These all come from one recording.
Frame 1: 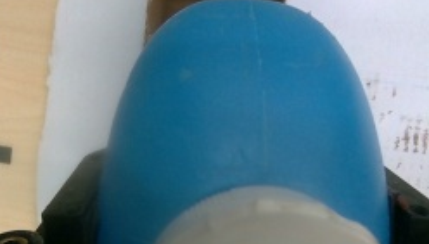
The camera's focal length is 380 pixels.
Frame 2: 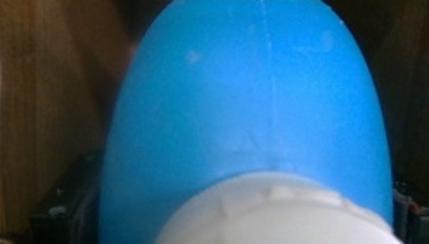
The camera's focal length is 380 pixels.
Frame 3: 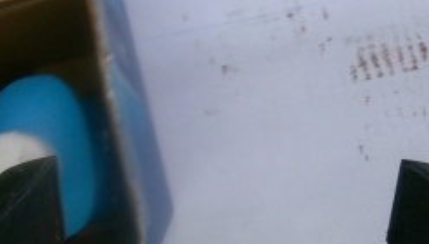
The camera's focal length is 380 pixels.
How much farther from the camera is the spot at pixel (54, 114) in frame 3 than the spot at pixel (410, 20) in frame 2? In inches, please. 3.3 inches.
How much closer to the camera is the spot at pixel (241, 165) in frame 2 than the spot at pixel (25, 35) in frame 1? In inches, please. 14.8 inches.
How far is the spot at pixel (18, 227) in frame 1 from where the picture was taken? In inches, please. Approximately 17.9 inches.
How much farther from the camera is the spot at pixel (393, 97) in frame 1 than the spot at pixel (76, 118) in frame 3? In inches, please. 10.7 inches.
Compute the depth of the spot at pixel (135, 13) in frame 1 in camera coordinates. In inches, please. Approximately 17.4 inches.
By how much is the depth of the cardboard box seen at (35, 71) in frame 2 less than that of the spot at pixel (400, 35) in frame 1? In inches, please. 14.7 inches.
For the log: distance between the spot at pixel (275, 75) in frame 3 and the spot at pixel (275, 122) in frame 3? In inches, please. Approximately 1.7 inches.
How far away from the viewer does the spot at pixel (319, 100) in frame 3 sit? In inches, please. Approximately 13.7 inches.
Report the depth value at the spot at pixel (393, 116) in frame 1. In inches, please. Approximately 17.9 inches.
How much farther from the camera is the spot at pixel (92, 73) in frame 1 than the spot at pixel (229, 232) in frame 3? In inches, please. 4.1 inches.
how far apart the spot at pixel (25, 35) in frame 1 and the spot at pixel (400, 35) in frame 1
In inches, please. Approximately 17.3 inches.
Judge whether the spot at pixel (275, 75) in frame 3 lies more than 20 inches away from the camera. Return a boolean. False
